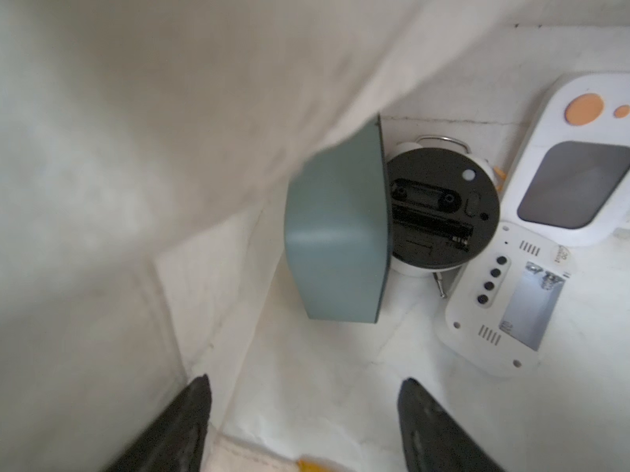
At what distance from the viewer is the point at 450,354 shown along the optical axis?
0.612 ft

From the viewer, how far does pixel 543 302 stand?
0.193 meters

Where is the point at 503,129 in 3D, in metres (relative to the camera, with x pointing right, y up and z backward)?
(0.133, 0.070, -0.195)

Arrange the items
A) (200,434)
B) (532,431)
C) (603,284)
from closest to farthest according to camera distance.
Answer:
(200,434) < (532,431) < (603,284)

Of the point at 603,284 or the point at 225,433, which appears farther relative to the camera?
the point at 603,284

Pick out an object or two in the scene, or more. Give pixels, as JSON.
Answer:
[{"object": "teal alarm clock", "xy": [335, 246]}]

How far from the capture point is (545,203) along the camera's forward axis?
0.197 m

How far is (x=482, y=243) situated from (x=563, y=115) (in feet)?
0.291

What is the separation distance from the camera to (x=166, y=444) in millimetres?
64

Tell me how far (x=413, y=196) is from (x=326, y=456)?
16.3 centimetres

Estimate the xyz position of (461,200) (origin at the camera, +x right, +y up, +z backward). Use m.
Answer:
(0.092, 0.021, -0.171)

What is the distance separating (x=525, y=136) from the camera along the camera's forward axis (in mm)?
187

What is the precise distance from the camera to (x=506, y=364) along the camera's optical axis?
0.178 m

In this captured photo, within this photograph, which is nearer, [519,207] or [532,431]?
[532,431]

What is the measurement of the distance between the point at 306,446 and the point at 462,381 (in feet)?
0.357

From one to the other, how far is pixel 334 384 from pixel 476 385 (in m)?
0.092

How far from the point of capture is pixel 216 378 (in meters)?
0.186

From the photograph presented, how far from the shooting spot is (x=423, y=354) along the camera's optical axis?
18.7cm
